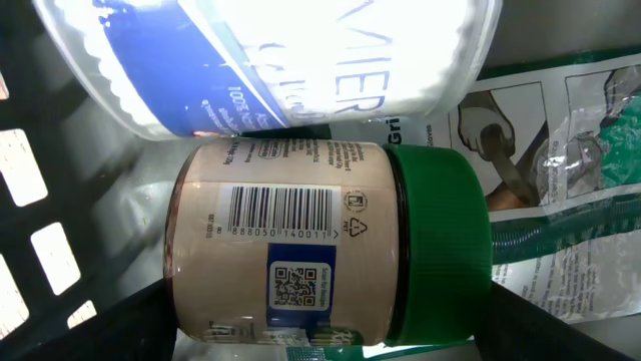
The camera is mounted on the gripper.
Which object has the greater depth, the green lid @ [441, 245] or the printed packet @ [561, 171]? The printed packet sits farther back.
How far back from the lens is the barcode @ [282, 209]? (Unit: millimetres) 81 mm from the camera.
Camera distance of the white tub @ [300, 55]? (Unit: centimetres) It's about 6.8 cm away.
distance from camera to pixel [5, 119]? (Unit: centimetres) That's 11.0 cm.
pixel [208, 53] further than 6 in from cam no
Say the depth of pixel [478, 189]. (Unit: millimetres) Depth: 90 mm.
